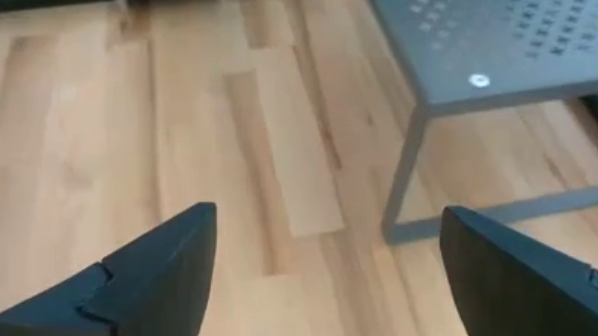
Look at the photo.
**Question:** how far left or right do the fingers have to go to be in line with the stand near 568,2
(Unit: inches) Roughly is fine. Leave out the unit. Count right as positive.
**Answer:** 6

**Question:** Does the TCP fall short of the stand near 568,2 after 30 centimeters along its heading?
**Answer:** No

